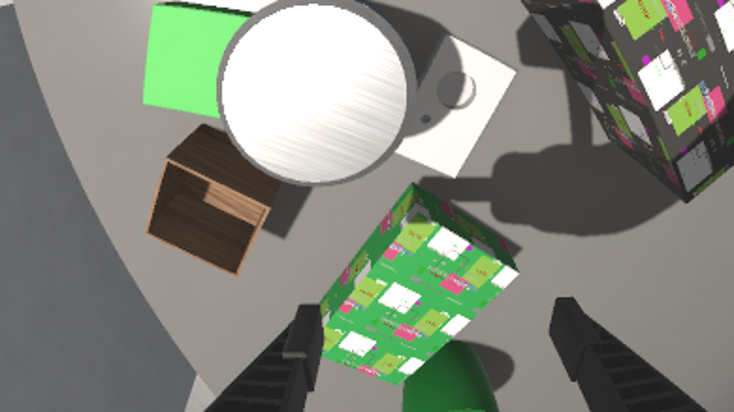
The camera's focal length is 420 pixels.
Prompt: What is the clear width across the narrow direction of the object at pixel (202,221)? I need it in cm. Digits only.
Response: 5

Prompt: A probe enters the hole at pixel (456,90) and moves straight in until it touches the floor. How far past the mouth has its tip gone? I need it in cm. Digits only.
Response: 1

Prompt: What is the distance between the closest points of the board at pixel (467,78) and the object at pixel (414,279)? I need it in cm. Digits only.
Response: 2

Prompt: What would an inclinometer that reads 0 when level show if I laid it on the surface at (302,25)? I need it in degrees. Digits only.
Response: 0

